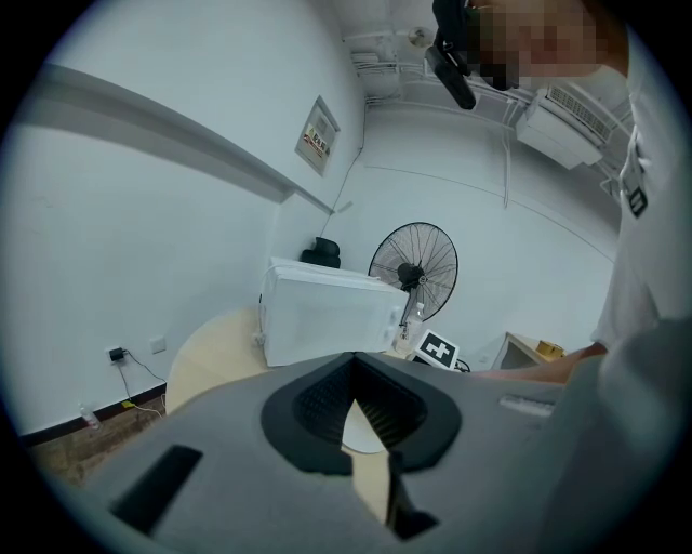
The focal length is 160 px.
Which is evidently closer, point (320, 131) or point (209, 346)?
point (209, 346)

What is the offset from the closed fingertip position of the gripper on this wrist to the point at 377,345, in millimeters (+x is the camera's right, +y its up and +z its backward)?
(96, -209, -459)

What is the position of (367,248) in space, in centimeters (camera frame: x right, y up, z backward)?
(18.9, 28.3, -174.6)

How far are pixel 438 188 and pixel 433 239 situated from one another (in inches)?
32.46

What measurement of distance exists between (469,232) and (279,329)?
6.048 feet

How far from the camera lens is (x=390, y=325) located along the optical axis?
1.873 ft

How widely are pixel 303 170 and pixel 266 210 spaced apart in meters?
0.414

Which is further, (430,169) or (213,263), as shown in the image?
(430,169)

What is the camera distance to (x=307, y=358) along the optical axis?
1.393ft

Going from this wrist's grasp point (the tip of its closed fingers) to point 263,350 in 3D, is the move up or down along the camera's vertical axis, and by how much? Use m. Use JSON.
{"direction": "down", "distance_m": 0.178}

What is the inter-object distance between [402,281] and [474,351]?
1280 mm

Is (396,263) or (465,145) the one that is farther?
(465,145)

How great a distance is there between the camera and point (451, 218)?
4.844ft

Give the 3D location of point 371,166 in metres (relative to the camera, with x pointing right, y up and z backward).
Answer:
(0.254, 1.262, -1.693)

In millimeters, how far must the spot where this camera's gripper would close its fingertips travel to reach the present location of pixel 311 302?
299

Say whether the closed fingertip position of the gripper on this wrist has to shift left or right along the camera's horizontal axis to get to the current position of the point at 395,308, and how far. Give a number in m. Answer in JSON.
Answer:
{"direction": "right", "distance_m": 0.152}

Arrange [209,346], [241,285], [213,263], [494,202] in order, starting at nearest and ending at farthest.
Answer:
[209,346], [213,263], [241,285], [494,202]

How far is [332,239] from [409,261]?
3.189 feet

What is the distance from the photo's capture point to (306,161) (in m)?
1.100

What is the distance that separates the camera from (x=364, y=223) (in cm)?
174.3

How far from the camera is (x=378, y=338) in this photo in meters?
0.558

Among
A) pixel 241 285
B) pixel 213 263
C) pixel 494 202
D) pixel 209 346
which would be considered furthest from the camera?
pixel 494 202

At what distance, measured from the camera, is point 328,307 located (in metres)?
0.418

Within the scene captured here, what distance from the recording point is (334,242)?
1745 millimetres

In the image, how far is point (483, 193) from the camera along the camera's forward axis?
134.6 cm

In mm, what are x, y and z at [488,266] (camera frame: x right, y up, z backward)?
(1423, 79, -1386)

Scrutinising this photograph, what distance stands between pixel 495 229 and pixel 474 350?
1315 mm
